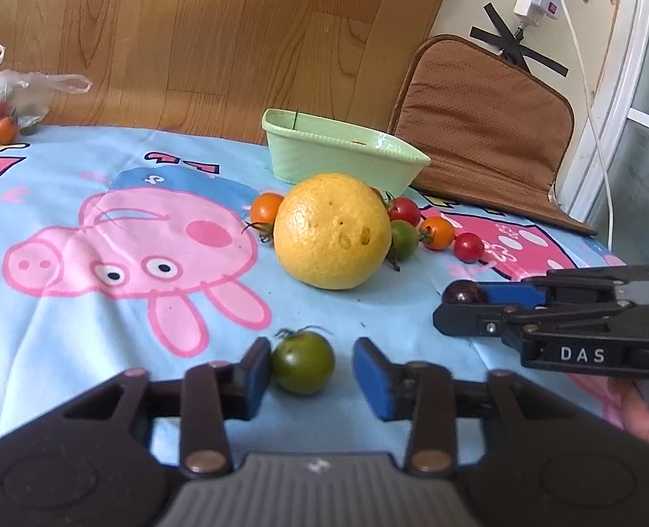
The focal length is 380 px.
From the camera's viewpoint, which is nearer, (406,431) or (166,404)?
(166,404)

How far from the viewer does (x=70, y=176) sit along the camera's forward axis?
0.900ft

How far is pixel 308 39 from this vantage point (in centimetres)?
47.0

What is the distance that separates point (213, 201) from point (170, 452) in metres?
0.22

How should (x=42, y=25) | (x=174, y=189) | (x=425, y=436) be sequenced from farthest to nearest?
(x=42, y=25), (x=174, y=189), (x=425, y=436)

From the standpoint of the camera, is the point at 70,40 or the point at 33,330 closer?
the point at 33,330

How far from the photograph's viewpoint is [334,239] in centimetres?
20.3

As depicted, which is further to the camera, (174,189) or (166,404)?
(174,189)

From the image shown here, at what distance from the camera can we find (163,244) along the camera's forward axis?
22.4 cm

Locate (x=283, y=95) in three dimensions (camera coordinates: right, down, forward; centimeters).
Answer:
(-5.9, -24.4, 51.8)

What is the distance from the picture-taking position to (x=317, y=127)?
1.604 feet

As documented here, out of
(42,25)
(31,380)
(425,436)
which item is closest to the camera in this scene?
(425,436)

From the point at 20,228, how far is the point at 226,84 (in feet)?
1.25

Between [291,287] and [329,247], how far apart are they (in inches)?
1.40

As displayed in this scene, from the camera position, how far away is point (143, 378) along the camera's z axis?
0.09m

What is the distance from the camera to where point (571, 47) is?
0.53 metres

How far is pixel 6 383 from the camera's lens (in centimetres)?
11.2

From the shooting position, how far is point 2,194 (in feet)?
0.73

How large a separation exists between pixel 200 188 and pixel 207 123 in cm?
24.0

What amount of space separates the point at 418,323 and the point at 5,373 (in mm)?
218

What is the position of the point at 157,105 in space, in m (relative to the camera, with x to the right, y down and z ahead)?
(-0.238, -0.225, 0.474)

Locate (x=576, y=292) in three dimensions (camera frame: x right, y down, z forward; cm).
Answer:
(15.9, 1.9, 20.4)

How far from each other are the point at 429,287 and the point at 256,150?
293 mm
